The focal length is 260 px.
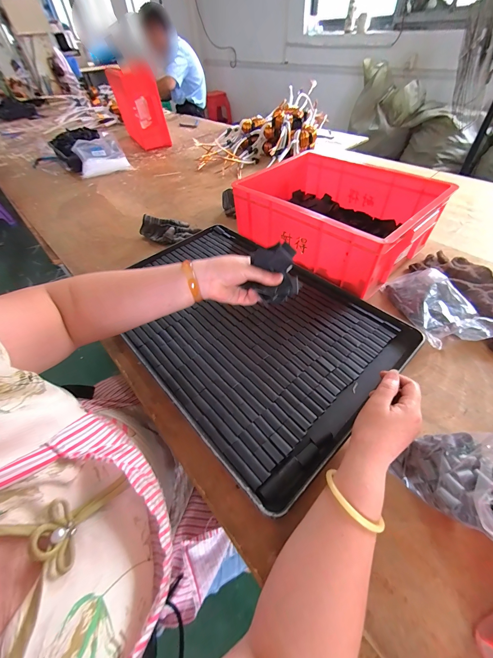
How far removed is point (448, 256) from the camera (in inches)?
24.69

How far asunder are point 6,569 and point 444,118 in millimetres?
2796

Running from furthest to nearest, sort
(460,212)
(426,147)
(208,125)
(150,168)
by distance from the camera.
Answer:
(426,147), (208,125), (150,168), (460,212)

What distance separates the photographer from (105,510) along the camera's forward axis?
0.798ft

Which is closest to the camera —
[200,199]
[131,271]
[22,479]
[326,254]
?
[22,479]

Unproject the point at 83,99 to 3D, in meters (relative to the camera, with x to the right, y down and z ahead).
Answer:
(-1.266, -1.784, 2.027)

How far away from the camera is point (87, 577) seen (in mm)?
205

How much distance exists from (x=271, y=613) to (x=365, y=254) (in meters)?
0.503

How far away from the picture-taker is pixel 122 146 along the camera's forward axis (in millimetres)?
1469

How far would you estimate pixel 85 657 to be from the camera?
0.171 m

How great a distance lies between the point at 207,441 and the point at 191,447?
4.2 cm

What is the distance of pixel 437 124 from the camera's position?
1.882 m

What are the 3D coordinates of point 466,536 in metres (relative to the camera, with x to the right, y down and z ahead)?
(0.249, 0.235, 0.295)

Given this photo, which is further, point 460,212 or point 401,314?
point 460,212

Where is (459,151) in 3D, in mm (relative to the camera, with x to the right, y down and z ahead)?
(1480, -1235, 1812)

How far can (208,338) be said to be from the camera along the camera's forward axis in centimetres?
49.4

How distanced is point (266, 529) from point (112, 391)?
0.381 m

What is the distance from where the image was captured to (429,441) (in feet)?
1.040

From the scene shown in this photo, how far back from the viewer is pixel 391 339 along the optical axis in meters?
0.468

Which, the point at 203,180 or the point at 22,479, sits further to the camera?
the point at 203,180

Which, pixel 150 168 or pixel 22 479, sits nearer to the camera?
pixel 22 479

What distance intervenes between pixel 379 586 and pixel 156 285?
44.2 cm

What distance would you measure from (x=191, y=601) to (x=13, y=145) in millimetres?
2248
